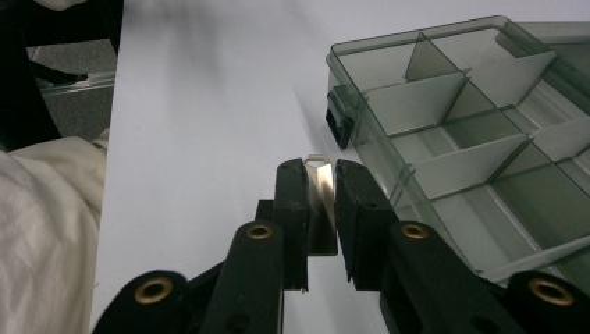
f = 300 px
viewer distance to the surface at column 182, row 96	22.0cm.
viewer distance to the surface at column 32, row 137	35.8cm.
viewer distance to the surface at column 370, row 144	16.1cm.
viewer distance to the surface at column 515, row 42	20.3cm.
